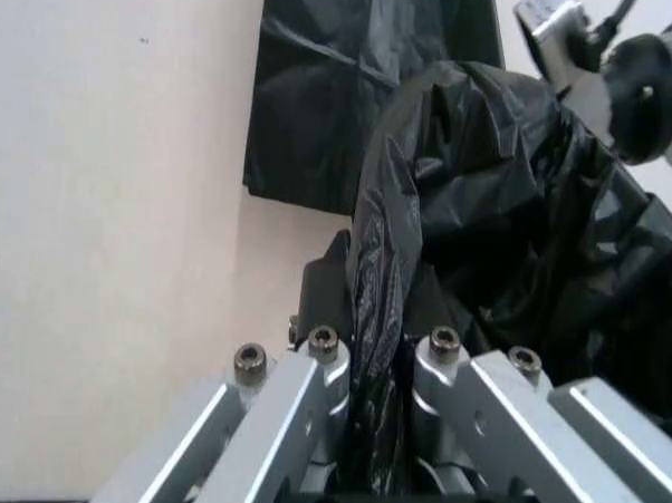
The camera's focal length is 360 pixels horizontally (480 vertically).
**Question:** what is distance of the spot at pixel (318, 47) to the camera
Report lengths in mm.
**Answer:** 369 millimetres

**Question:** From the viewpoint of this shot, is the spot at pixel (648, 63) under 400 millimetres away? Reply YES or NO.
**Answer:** YES

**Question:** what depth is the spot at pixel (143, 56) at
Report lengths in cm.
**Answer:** 37.4 centimetres

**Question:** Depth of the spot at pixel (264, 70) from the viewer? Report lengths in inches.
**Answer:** 14.5 inches

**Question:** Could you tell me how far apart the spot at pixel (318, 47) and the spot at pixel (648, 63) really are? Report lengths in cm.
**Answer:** 26.8 centimetres

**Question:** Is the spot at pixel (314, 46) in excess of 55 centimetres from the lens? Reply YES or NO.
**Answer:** NO

